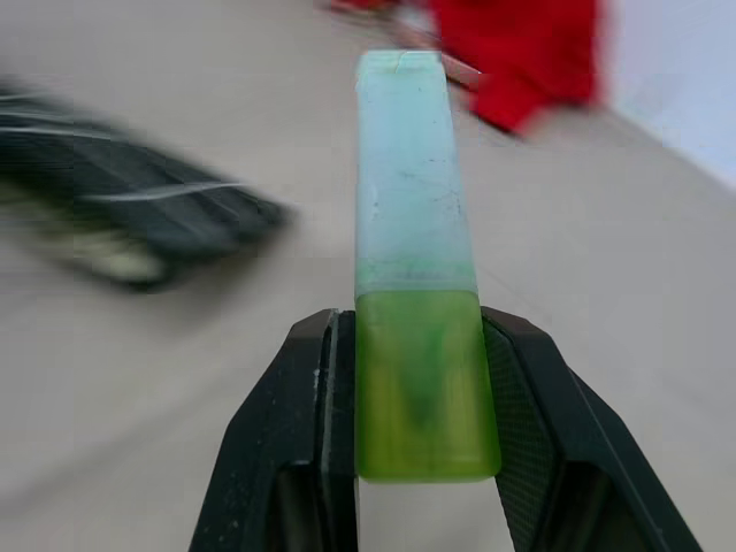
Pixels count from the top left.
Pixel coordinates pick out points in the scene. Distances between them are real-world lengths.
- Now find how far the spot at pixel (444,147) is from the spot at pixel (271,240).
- ~13.6cm.
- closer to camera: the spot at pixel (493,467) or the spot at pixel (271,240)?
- The spot at pixel (493,467).
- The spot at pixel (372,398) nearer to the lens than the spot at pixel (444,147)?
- Yes.
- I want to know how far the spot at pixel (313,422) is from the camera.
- ~6.1cm.
